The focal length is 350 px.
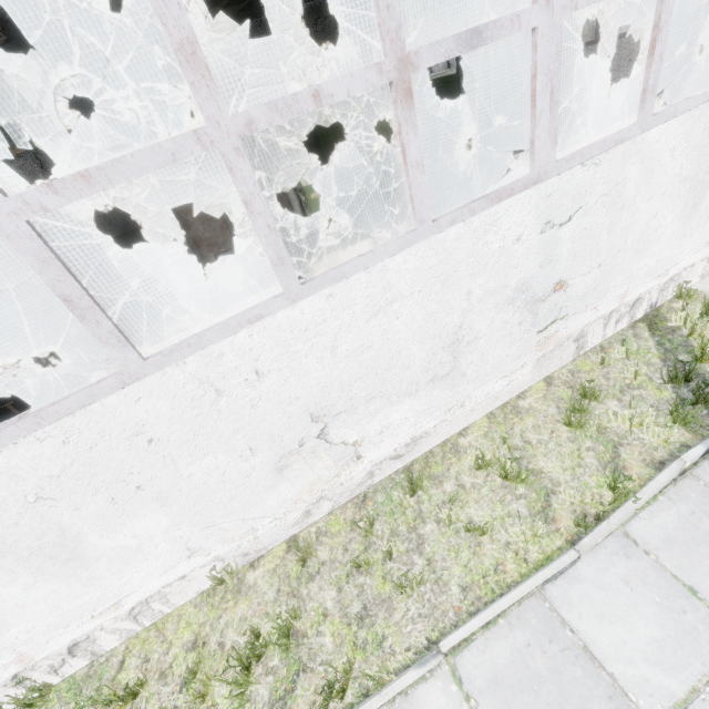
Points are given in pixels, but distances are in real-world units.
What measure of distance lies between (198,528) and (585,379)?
4727mm

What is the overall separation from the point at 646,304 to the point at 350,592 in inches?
223

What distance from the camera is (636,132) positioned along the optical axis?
3.63 meters

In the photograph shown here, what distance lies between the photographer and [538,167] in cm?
332

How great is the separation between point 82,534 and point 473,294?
4.23 metres

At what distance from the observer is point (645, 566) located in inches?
122

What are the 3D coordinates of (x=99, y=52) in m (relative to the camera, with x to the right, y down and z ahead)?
(-8.91, -10.54, 12.38)

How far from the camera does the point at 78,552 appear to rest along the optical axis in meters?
3.11

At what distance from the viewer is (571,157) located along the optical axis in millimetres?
3430

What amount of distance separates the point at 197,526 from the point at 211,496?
1.32 ft

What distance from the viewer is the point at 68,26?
30.5ft

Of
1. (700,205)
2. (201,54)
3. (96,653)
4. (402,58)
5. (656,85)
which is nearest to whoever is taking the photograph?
(201,54)

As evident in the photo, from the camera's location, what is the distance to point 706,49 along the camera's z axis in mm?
8320

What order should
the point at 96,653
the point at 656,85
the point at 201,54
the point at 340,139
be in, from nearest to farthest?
1. the point at 201,54
2. the point at 656,85
3. the point at 96,653
4. the point at 340,139

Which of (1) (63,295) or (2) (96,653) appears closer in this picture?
(1) (63,295)

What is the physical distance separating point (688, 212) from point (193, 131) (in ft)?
19.4

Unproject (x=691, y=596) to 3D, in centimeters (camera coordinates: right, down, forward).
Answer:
(274, 197, 288)

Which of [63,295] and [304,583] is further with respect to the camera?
[304,583]

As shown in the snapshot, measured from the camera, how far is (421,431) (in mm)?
4395

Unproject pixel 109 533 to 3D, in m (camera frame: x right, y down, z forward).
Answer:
(-2.18, 1.59, 3.15)

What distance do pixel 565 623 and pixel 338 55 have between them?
74.0ft

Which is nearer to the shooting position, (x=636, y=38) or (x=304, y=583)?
(x=304, y=583)

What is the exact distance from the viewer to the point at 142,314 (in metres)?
11.3
